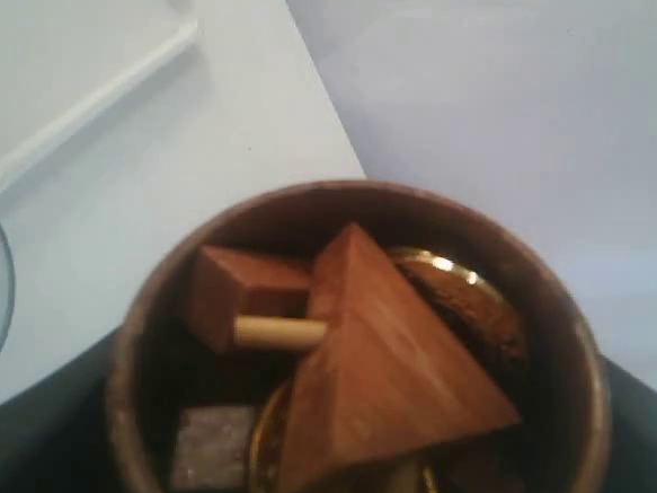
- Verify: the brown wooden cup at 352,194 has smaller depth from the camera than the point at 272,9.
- yes
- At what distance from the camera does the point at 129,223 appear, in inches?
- 14 in
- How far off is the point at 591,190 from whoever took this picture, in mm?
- 503 mm
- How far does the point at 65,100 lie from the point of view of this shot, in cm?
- 33 cm
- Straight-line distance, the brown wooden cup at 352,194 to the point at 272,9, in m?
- 0.46 m
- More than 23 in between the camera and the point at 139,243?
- no
